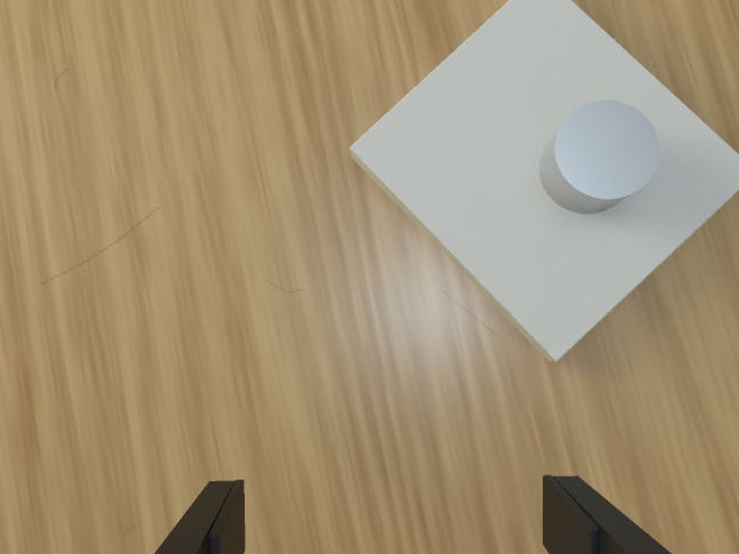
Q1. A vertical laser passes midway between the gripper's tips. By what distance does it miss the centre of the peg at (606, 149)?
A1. Approx. 12 cm.

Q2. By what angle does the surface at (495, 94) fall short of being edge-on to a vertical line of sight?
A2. Approx. 90 deg.

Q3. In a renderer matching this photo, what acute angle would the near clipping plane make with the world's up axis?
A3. Approx. 83 deg.

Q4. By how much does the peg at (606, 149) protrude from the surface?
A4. Approx. 2 cm.

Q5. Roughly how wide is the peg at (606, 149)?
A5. Approx. 3 cm.

